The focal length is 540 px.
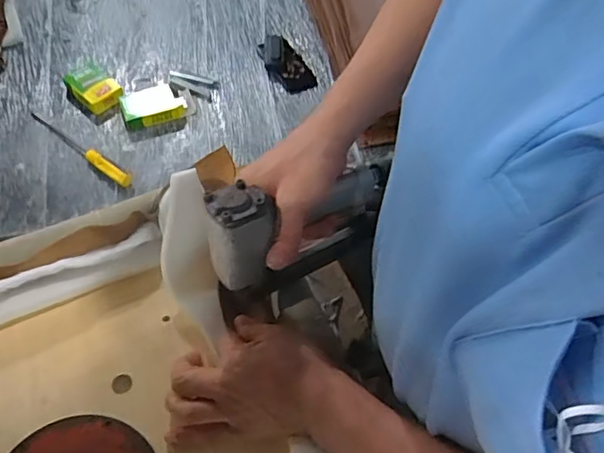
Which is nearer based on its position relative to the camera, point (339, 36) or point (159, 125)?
point (159, 125)

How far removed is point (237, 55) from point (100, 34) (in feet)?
1.091

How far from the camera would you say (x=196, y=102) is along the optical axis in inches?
46.23

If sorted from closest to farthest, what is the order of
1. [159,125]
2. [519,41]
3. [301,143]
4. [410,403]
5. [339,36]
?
1. [519,41]
2. [410,403]
3. [301,143]
4. [159,125]
5. [339,36]

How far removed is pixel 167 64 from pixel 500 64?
1106mm

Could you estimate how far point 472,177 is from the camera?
0.877 ft

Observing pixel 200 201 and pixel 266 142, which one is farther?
pixel 266 142

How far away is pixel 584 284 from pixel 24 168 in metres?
1.075

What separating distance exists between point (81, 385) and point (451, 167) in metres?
0.406

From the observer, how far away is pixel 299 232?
0.472 metres

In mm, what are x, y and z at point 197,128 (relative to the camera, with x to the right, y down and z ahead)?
(-221, -207, 1142)

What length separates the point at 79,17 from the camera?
1315 millimetres

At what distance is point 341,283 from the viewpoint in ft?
2.087

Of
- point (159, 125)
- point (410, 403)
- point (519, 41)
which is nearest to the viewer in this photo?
point (519, 41)

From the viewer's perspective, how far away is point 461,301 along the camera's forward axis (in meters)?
0.289

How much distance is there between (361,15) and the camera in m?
1.032

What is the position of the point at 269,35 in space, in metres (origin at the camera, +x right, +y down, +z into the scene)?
(-0.078, -0.460, 1.297)

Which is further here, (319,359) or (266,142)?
(266,142)

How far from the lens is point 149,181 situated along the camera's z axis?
1.065 m

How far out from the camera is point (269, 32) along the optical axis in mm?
1300

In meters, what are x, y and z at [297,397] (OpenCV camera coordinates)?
(-0.004, 0.139, 0.439)

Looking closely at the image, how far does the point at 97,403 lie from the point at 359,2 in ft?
2.823

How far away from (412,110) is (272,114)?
0.900m
